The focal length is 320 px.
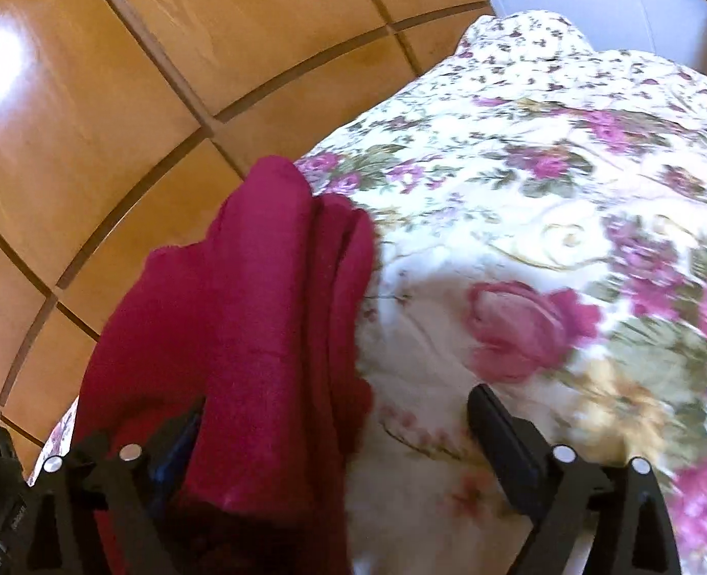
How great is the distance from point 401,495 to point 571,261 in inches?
5.38

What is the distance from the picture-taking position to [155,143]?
360mm

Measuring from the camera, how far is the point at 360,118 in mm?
455

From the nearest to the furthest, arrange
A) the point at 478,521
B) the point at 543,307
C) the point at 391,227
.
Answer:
the point at 478,521 → the point at 543,307 → the point at 391,227

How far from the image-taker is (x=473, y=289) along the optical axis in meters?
0.153

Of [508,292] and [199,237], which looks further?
[199,237]

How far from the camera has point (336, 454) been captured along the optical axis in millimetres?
113

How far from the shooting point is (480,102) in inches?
13.25

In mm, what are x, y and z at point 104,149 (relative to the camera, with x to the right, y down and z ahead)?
(-361, -210, 318)

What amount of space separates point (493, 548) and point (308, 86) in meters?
0.571

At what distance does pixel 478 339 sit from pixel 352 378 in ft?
0.199

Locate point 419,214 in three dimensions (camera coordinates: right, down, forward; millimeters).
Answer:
(50, -55, 228)

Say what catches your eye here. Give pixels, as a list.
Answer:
- floral pillow (525, 48)

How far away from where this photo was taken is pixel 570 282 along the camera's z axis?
0.413 ft

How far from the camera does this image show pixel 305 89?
438mm

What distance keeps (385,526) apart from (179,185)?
1.589 feet

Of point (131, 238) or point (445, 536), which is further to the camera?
point (131, 238)

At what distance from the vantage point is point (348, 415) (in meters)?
0.130
